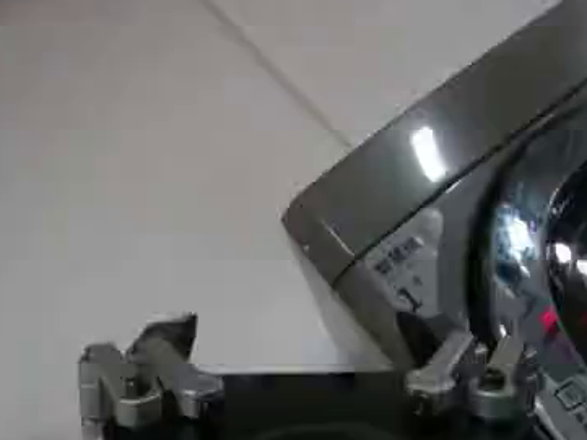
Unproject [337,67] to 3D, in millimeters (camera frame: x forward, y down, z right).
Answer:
(1849, -530, 150)

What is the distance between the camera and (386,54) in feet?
6.025

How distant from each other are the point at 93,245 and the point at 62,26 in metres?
1.113

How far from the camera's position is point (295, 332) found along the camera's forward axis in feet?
4.742

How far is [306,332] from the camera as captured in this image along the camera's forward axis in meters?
1.438

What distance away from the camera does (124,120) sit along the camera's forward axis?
1913mm

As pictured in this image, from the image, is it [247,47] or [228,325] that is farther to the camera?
[247,47]

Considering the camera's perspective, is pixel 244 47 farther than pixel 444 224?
Yes

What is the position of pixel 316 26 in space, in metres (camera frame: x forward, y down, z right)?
(1.957, -0.713, 0.082)

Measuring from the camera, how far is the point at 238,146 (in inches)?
69.61

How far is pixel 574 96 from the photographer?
739mm

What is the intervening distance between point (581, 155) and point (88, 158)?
159.9cm

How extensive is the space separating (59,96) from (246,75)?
0.749m

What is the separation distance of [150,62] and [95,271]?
2.818 ft

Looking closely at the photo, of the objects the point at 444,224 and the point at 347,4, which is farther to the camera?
the point at 347,4

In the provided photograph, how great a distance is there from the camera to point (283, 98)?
6.003 feet

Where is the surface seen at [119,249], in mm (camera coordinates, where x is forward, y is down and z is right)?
(1666, 91, -545)

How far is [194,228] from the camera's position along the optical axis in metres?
1.652

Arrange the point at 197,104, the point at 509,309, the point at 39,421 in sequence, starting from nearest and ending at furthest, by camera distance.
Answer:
1. the point at 509,309
2. the point at 39,421
3. the point at 197,104

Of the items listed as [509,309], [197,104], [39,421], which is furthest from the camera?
[197,104]

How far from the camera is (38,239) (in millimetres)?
1737

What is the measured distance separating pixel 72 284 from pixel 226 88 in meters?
0.843

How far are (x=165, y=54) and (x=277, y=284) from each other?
1067 mm
